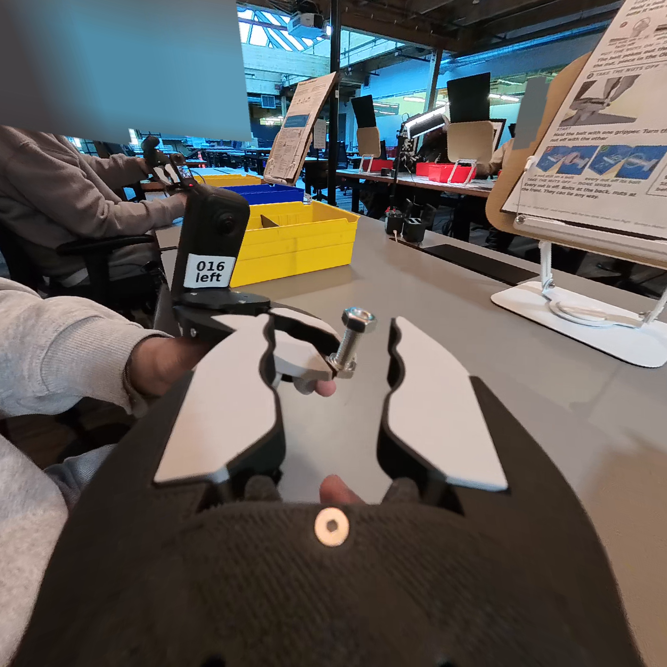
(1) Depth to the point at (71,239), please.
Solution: 81.2 cm
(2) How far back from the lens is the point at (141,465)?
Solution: 6.4 cm
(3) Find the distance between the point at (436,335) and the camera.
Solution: 40.5 cm
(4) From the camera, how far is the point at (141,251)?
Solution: 95.4 cm
